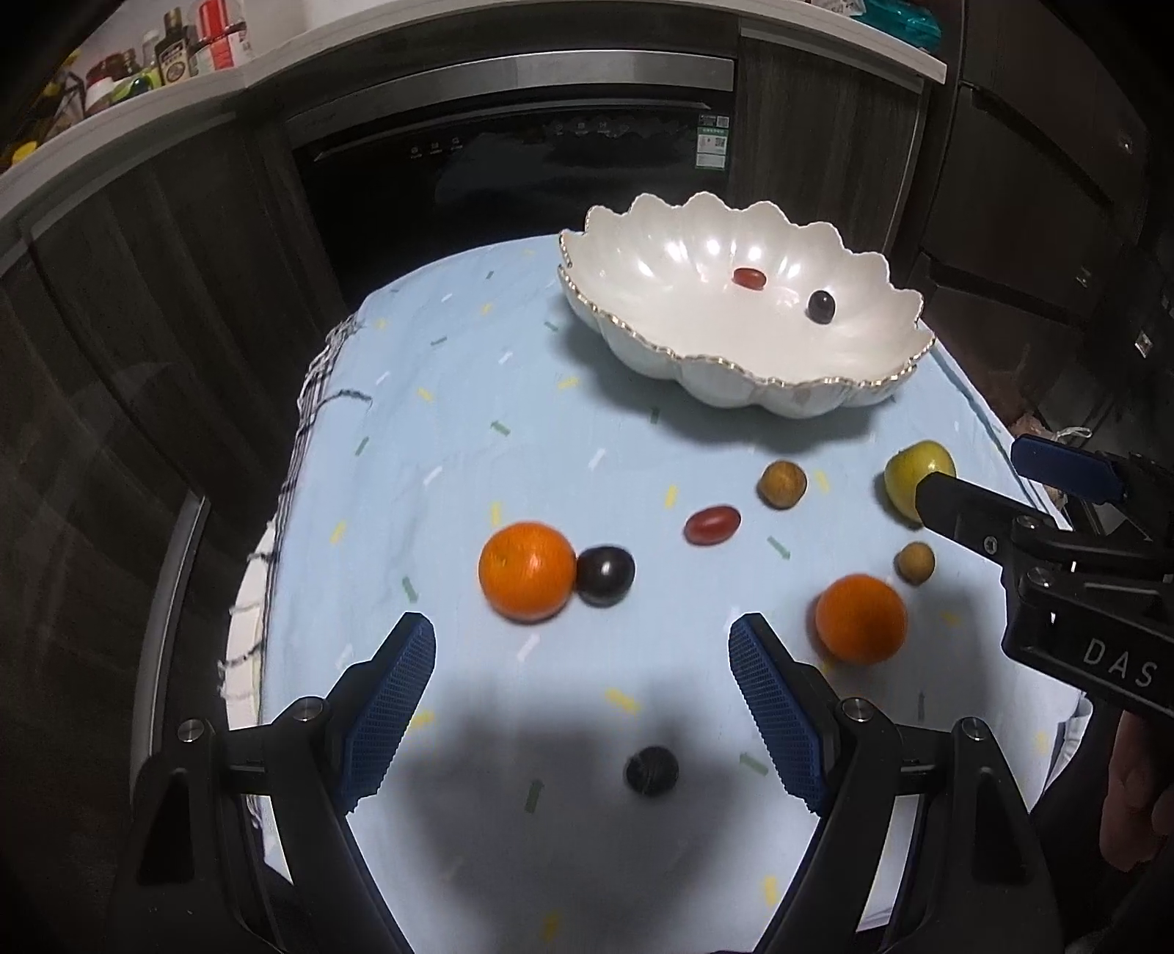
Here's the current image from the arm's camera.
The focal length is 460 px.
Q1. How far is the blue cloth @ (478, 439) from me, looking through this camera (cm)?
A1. 27.3 centimeters

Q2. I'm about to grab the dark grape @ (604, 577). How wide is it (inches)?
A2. 1.0 inches

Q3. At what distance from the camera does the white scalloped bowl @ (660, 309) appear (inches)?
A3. 13.4 inches

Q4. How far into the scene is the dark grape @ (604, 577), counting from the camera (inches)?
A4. 7.8 inches

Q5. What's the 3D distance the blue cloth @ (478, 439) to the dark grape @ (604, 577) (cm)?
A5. 12.6 centimeters

